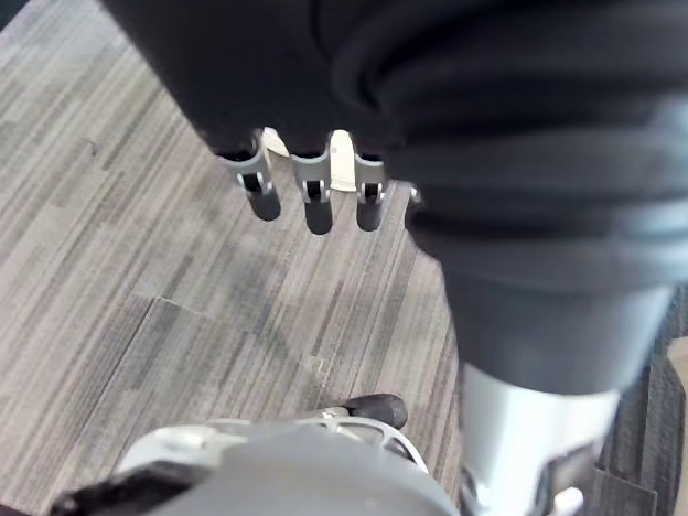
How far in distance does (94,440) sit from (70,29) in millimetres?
856

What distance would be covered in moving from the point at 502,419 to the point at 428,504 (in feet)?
0.266

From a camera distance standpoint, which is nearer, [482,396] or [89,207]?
[482,396]

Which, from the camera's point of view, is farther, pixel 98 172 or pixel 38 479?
pixel 98 172

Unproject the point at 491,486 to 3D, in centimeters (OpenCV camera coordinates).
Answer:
(3.4, 5.3, 7.4)

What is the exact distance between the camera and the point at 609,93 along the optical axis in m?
0.037

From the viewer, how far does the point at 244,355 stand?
560 millimetres

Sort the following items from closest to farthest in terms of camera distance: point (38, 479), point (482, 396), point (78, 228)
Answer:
point (482, 396) → point (38, 479) → point (78, 228)

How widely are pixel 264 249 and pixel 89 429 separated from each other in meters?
0.382

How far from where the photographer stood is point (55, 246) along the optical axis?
602 mm

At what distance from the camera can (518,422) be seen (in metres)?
0.064

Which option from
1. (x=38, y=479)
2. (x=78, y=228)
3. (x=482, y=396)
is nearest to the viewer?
(x=482, y=396)

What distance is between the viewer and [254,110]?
73 millimetres

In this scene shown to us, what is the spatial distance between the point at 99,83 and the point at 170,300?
0.506 m

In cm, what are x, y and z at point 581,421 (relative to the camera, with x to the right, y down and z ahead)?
(4.5, 3.1, 6.1)

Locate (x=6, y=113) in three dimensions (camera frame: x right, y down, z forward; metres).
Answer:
(-0.673, -0.289, 0.687)

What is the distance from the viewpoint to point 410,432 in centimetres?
53.4

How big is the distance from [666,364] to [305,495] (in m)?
0.792

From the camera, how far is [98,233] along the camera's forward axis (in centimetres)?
61.5

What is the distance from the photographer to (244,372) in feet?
1.811

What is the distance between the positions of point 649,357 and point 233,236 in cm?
81.4

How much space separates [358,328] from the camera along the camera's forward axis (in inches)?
23.08

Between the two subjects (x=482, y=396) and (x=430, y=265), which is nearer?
(x=482, y=396)
